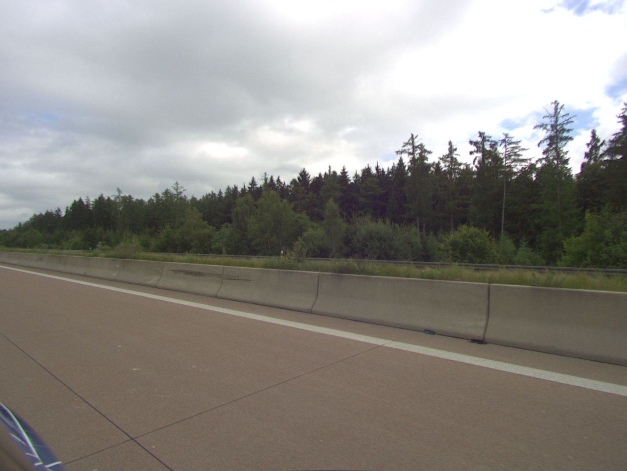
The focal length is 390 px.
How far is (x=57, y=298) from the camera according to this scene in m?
10.8

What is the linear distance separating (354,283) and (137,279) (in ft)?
31.1

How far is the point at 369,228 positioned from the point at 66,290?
129 feet

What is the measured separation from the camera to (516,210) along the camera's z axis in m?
68.3

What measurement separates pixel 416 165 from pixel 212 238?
4345 centimetres

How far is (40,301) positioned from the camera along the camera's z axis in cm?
1029

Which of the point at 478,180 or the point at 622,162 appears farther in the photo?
the point at 478,180

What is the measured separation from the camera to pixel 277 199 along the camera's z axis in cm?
6525

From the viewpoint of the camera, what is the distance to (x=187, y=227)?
79.9 m

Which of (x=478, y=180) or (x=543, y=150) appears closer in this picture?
(x=543, y=150)

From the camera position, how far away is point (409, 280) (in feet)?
21.6

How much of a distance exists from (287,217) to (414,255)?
2318 cm

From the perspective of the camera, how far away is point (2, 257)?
31654 mm

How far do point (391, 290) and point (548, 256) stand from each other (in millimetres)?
64560

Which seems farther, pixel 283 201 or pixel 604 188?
pixel 604 188

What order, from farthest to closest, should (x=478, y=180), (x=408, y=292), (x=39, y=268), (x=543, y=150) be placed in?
(x=478, y=180) → (x=543, y=150) → (x=39, y=268) → (x=408, y=292)

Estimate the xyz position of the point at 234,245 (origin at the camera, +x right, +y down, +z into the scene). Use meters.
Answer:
(-13.21, 1.70, 66.79)

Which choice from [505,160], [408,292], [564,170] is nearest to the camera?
[408,292]

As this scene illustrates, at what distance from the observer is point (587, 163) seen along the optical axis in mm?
75135

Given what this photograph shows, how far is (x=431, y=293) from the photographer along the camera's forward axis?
6.31 m

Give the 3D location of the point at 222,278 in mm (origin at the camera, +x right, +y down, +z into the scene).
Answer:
(-2371, 1096, 10422)

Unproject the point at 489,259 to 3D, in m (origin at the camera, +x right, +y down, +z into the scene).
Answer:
(15.07, 1.96, 32.72)

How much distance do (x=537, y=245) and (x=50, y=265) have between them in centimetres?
7015
